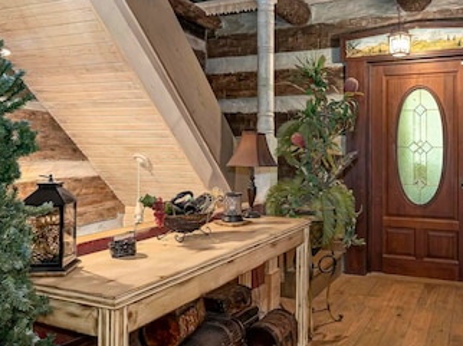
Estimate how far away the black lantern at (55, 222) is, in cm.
163.1
